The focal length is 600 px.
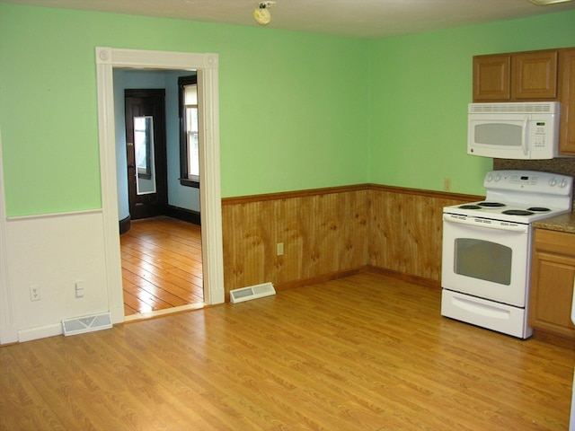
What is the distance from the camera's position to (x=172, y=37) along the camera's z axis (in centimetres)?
466

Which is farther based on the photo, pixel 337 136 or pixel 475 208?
pixel 337 136

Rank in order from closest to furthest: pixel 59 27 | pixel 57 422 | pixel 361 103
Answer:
pixel 57 422 < pixel 59 27 < pixel 361 103

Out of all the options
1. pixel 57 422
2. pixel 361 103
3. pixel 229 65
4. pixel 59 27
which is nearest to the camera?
pixel 57 422

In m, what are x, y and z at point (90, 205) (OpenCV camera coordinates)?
(-1.46, -0.08, 4.45)

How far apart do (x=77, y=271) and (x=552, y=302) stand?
338 cm

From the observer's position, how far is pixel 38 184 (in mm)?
4230

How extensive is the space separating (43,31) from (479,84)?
3.23m

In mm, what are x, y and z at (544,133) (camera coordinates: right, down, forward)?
(1835, -588, 4297)

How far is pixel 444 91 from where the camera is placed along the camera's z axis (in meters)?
5.38

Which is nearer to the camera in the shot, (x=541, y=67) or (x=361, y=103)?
(x=541, y=67)

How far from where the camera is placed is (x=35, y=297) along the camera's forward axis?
4297mm

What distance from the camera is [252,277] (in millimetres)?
5375

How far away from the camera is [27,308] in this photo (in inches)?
168

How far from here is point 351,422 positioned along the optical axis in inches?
124

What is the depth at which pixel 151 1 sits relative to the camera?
3.94 m

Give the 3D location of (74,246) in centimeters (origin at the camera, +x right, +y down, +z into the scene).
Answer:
(-157, 23, 441)

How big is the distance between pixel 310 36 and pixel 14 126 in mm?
2704

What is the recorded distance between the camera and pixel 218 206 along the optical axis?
505 cm

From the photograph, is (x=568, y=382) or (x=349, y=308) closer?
(x=568, y=382)

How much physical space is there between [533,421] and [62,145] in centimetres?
349

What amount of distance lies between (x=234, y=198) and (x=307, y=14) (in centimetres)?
163

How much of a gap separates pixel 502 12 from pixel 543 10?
0.92ft
